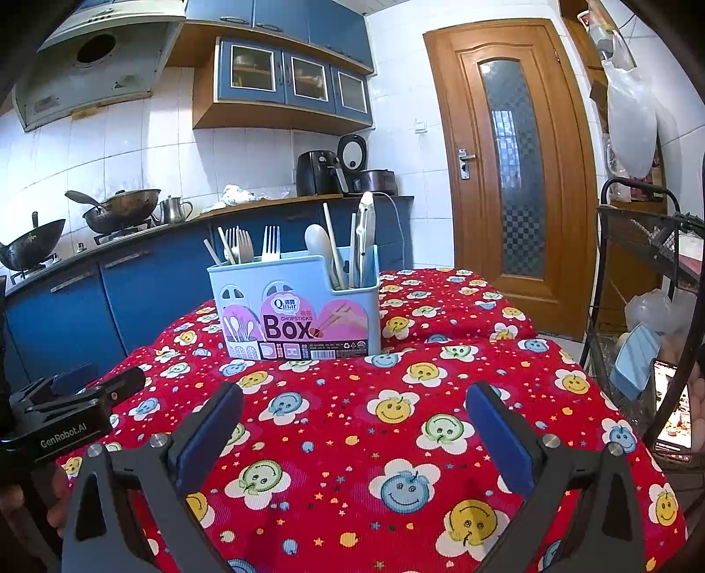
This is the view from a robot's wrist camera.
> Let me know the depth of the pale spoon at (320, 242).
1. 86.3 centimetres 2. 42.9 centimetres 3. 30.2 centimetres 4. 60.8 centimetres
3
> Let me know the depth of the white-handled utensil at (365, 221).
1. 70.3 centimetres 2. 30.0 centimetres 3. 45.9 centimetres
2
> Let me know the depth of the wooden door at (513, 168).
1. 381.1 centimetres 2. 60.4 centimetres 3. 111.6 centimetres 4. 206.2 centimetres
3
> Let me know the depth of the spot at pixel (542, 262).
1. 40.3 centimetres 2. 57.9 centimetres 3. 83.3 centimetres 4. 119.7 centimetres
4
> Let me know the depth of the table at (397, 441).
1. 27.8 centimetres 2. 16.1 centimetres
2
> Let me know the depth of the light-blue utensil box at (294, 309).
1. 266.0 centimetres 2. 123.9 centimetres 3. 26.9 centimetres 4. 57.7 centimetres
3
